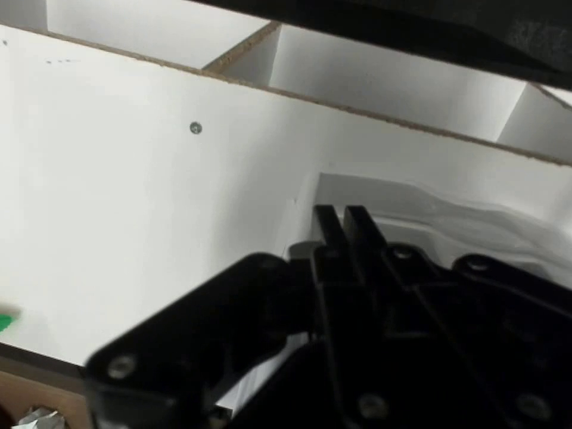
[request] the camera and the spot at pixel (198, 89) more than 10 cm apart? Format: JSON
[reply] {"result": true}
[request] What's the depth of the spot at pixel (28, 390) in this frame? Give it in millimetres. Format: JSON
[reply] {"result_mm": 566}
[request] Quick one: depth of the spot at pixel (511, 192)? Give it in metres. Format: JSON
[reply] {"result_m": 0.263}
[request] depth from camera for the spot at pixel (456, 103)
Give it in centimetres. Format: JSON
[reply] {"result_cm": 53.1}
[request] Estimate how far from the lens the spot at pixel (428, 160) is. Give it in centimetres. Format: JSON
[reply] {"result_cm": 26.0}
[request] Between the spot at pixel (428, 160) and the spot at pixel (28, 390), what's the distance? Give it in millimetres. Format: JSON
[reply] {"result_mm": 591}
